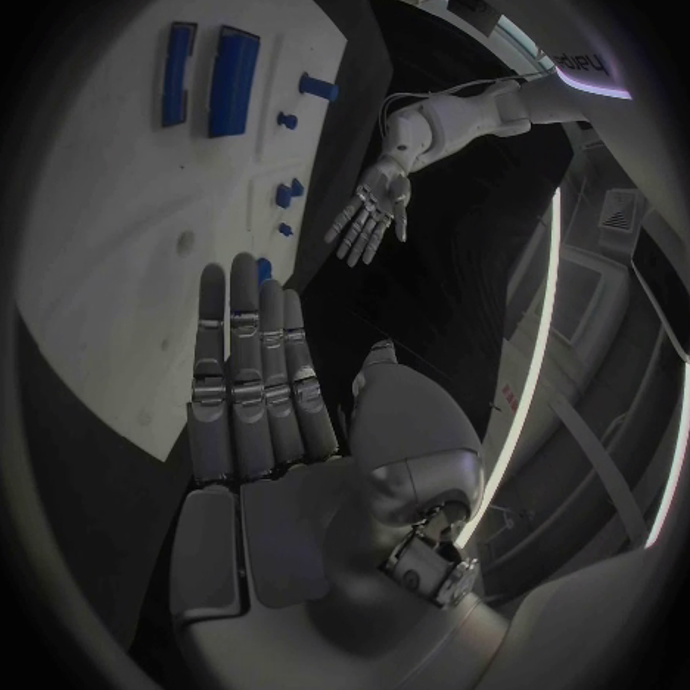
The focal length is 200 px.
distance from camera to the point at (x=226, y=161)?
about 13.7 cm
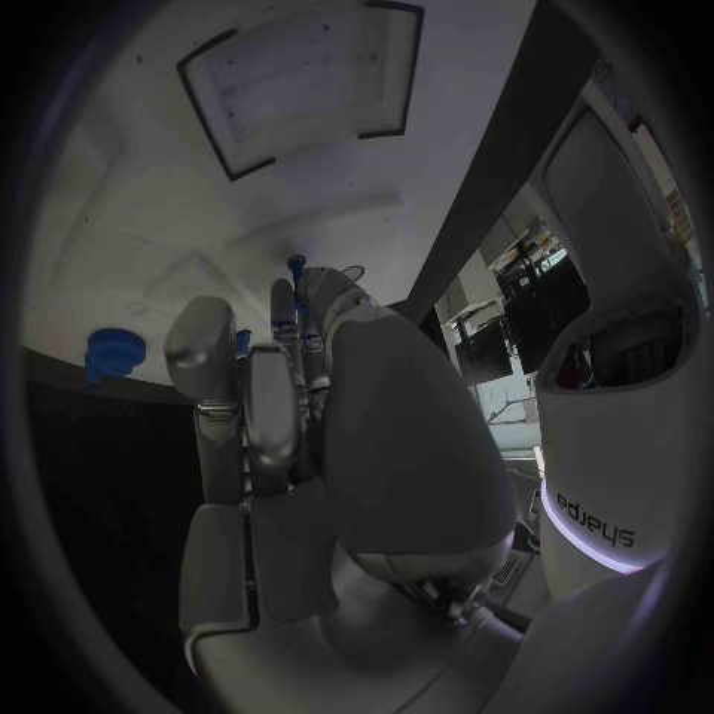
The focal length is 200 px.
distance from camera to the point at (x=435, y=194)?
about 11.5 cm
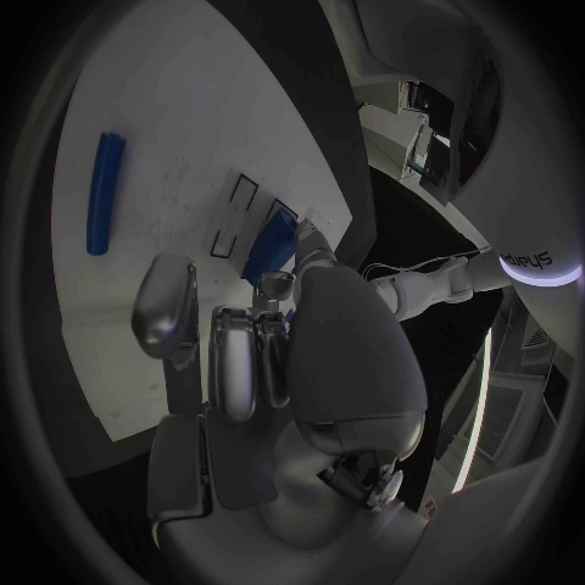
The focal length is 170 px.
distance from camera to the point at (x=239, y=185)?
about 11.3 cm
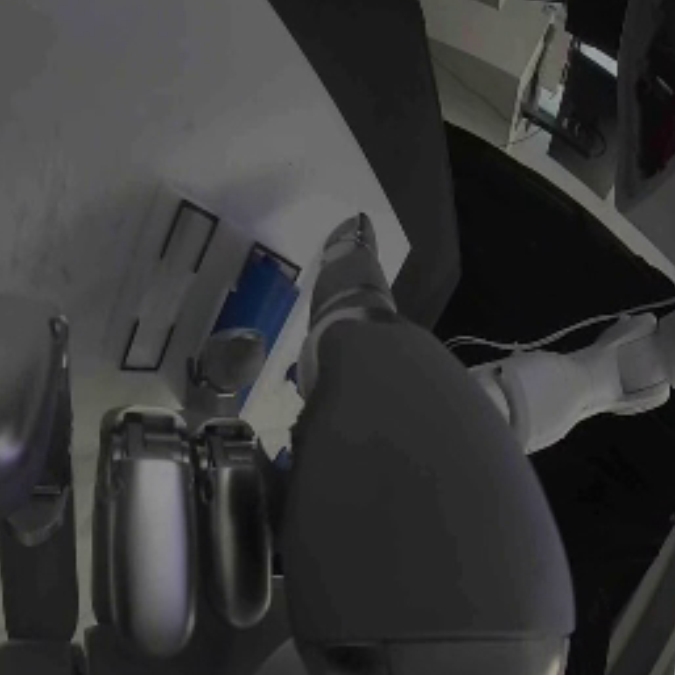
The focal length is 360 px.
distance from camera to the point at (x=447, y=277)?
about 61.3 cm
